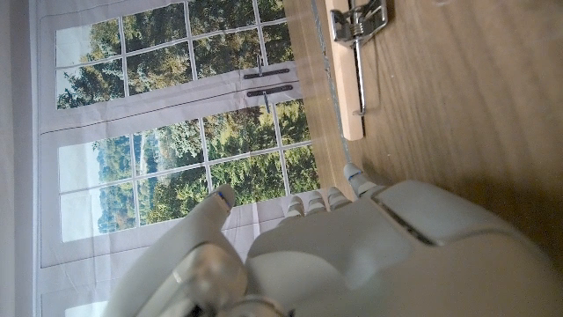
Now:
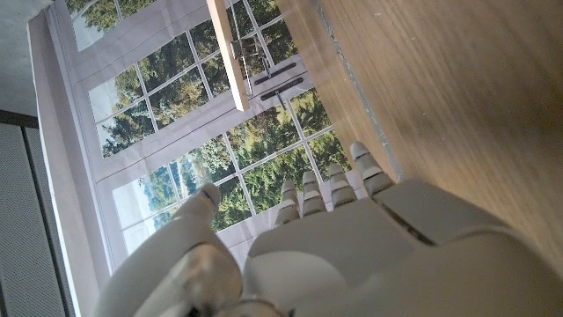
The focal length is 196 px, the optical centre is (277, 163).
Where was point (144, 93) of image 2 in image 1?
[122, 52]
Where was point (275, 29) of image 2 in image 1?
[277, 30]
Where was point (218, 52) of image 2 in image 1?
[213, 34]
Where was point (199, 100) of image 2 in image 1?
[181, 77]
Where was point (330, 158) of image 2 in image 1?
[302, 171]
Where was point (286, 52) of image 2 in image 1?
[282, 56]
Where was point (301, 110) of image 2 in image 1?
[284, 117]
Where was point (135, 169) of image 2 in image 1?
[91, 130]
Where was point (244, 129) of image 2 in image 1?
[222, 120]
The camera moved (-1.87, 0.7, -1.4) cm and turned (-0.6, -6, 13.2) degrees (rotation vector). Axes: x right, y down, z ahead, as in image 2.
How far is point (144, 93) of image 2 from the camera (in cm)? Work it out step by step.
In image 1: (122, 52)
Lens distortion: small, but non-square pixels can throw off triangulation
Estimated depth ≈ 62.9 cm
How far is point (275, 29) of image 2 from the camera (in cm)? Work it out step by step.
In image 1: (277, 30)
Lens distortion: small, but non-square pixels can throw off triangulation
Estimated depth ≈ 56.9 cm
